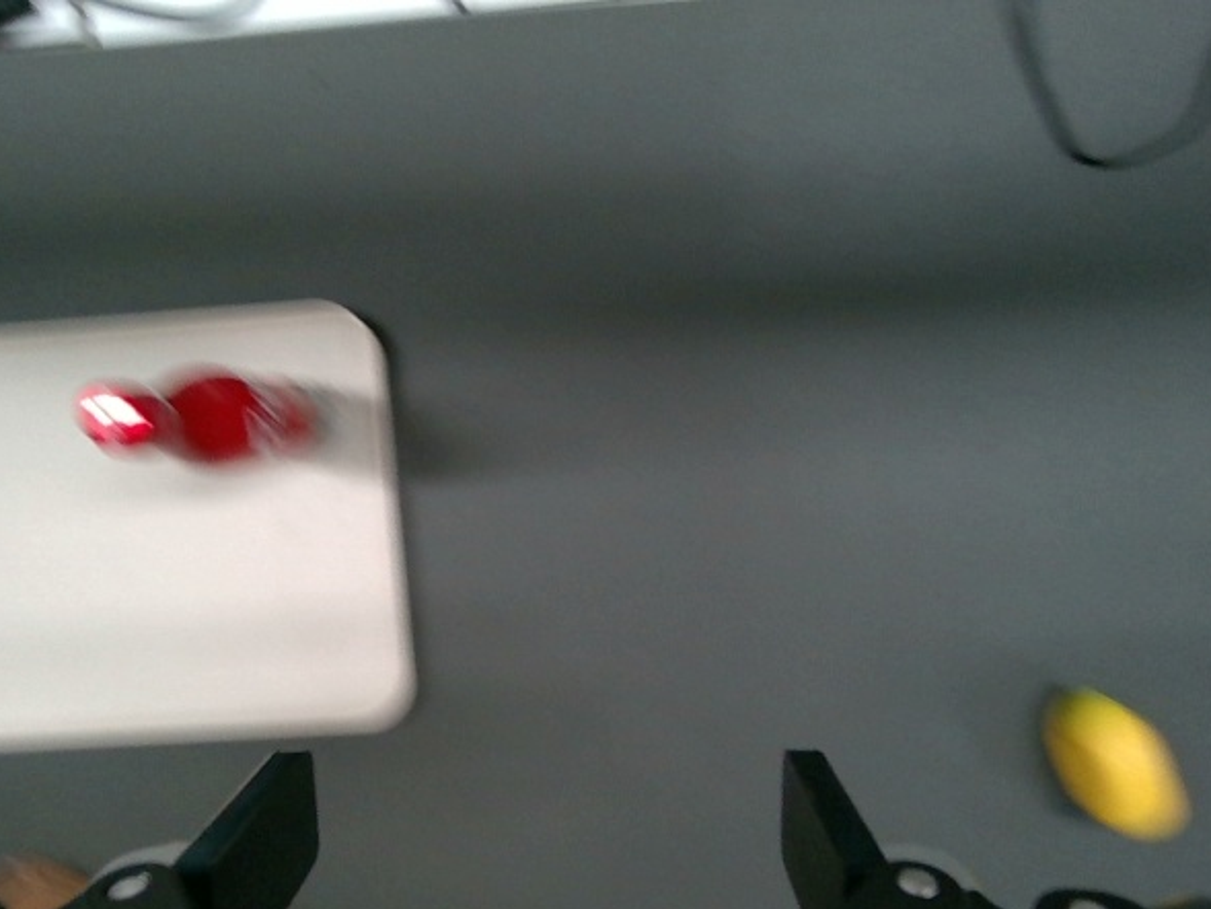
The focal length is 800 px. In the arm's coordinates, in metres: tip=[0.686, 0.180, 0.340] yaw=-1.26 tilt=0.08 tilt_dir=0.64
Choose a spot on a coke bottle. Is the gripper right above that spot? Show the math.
Coke bottle: pixel (210, 416)
Where the gripper would land: (591, 548)
Offset right in the image: about -0.156 m
Offset up in the image: about 0.081 m
Image right, in the arm's axes = (cos(yaw), sin(yaw)) = (cos(-1.26), sin(-1.26)) = (0.306, -0.952)
Image up, in the arm's axes = (-sin(yaw), cos(yaw)) = (0.952, 0.306)
Move = offset right * image right + offset up * image up = -0.156 * (0.306, -0.952) + 0.081 * (0.952, 0.306) = (0.029, 0.173) m
Target = tip + move = (0.686, 0.180) + (0.029, 0.173) = (0.715, 0.353) m
Distance to move = sqrt(0.029^2 + 0.173^2) = 0.175 m
Lined up (within 0.02 m)? 0.175 >= 0.02, so no
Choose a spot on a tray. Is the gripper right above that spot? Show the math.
Tray: pixel (190, 615)
Where the gripper would land: (591, 548)
Offset right in the image: about -0.259 m
Offset up in the image: about -0.039 m
Image right, in the arm's axes = (cos(yaw), sin(yaw)) = (cos(-1.26), sin(-1.26)) = (0.306, -0.952)
Image up, in the arm's axes = (-sin(yaw), cos(yaw)) = (0.952, 0.306)
Move = offset right * image right + offset up * image up = -0.259 * (0.306, -0.952) + (-0.039) * (0.952, 0.306) = (-0.116, 0.235) m
Target = tip + move = (0.686, 0.180) + (-0.116, 0.235) = (0.570, 0.415) m
Distance to move = sqrt((-0.116)^2 + 0.235^2) = 0.262 m
Lined up (within 0.02 m)? 0.262 >= 0.02, so no
